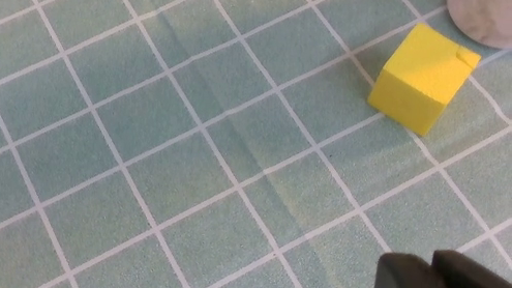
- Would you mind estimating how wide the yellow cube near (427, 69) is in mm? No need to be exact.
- Approx. 35 millimetres
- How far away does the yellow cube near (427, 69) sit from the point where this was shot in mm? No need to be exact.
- Approx. 311 millimetres
